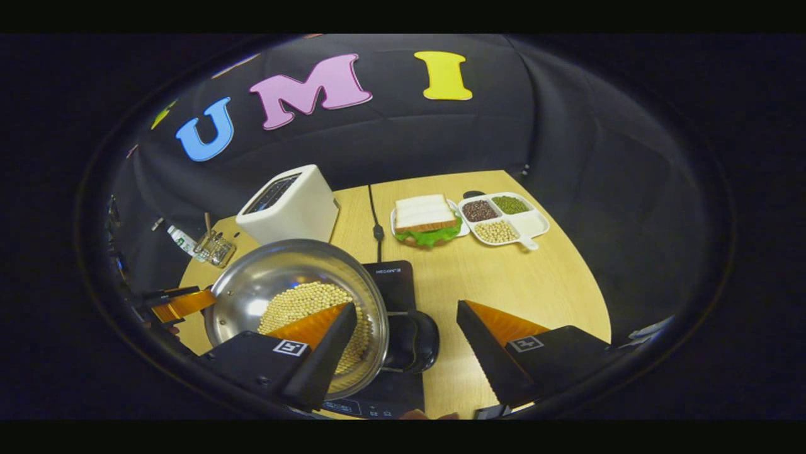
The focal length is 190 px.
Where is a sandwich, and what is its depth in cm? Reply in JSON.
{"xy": [426, 219], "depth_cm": 29.7}
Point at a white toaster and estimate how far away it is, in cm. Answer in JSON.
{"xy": [289, 212], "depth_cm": 25.1}
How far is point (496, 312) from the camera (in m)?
0.110
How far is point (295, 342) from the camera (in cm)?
7.0
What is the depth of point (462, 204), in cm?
36.1
